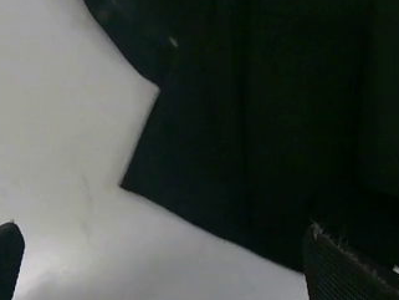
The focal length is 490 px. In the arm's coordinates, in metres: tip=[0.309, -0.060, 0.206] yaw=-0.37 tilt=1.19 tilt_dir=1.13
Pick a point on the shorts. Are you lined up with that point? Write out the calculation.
Shorts: pixel (328, 87)
Spot straight below the gripper: (116, 286)
Gap right in the picture ≈ 0.153 m
Gap up in the picture ≈ 0.151 m
Picture right, in the arm's axes = (cos(yaw), sin(yaw)) = (cos(-0.37), sin(-0.37)) = (0.932, -0.362)
Picture up, in the arm's axes = (-sin(yaw), cos(yaw)) = (0.362, 0.932)
Move = gap right · picture right + gap up · picture up = 0.153 · (0.932, -0.362) + 0.151 · (0.362, 0.932) = (0.197, 0.085) m
Target = tip + move = (0.309, -0.060) + (0.197, 0.085) = (0.506, 0.025) m
Distance to move = √(0.197² + 0.085²) = 0.215 m
Lined up (within 0.02 m)? 0.215 ≥ 0.02, so no
